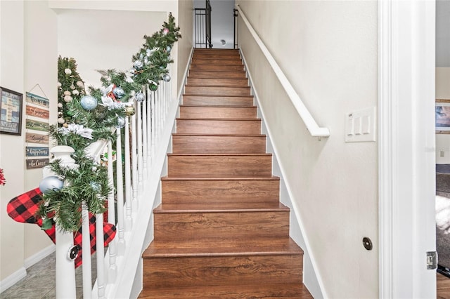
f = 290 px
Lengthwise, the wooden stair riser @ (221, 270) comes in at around 3ft.
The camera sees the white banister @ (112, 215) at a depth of 5ft.
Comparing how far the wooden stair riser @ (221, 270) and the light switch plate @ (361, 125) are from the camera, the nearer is the light switch plate.
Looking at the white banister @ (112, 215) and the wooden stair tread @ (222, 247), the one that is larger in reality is the wooden stair tread.
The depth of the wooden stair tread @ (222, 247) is 6ft.
